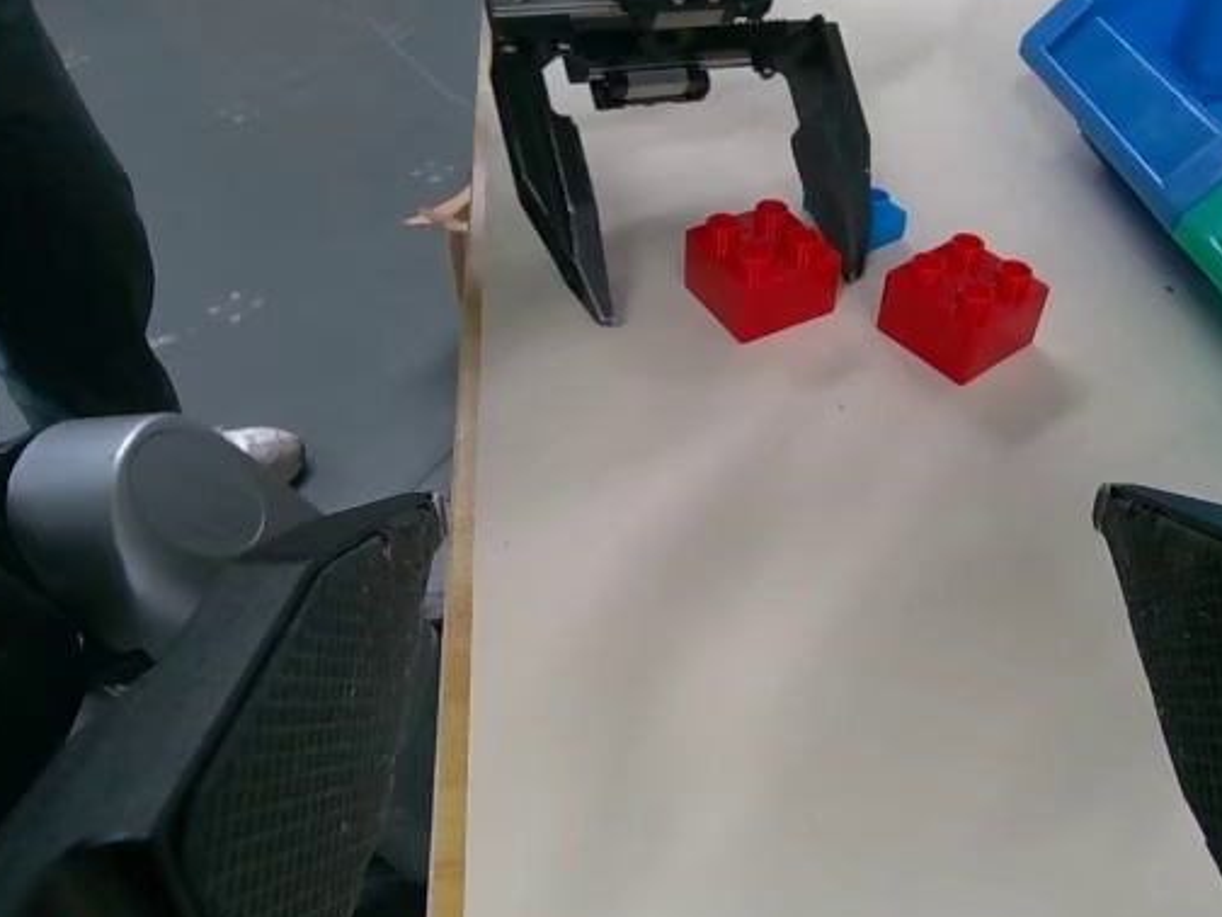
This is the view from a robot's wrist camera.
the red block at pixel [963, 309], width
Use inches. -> To fit around the red block at pixel [963, 309], the fingers should spread 1.5 in.
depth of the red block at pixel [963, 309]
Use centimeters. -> The camera sees the red block at pixel [963, 309] at a depth of 23.6 cm.
